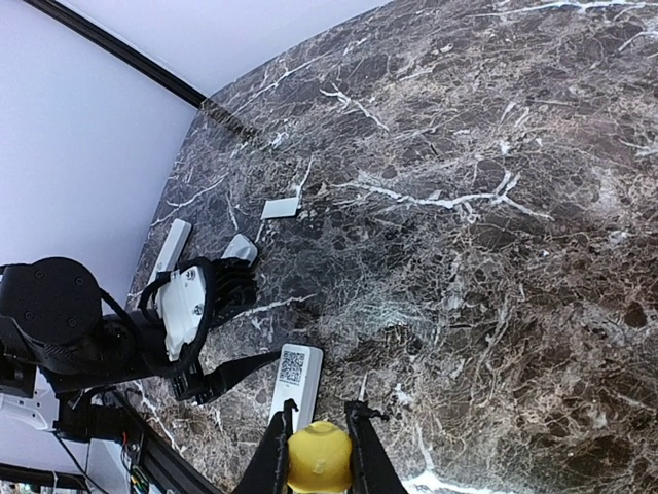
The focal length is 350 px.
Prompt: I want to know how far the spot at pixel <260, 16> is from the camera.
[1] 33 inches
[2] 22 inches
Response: [2] 22 inches

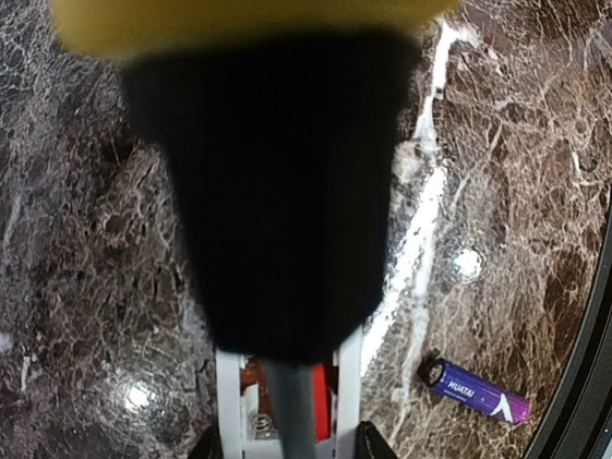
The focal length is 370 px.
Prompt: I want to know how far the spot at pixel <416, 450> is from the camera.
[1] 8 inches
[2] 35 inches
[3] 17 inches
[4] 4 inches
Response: [4] 4 inches

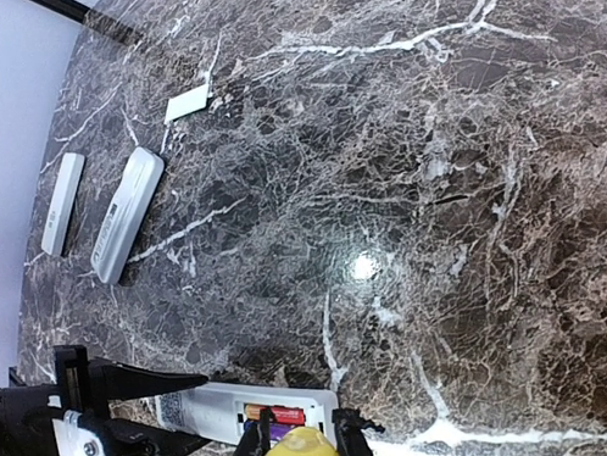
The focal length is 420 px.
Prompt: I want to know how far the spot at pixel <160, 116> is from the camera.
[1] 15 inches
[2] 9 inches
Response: [1] 15 inches

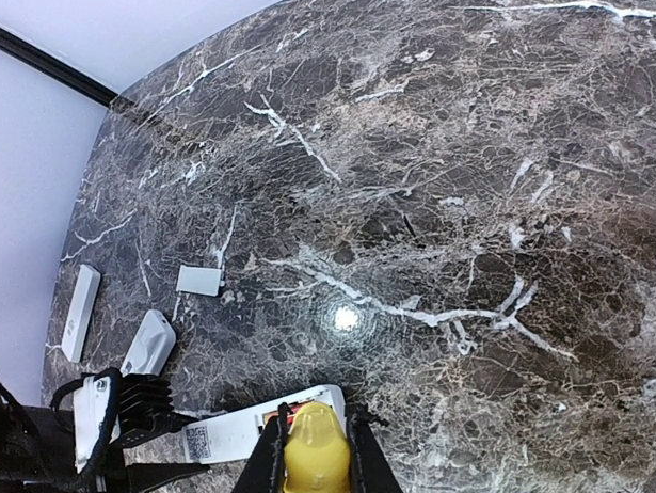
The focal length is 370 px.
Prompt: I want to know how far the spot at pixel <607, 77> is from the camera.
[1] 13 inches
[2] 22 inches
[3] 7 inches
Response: [3] 7 inches

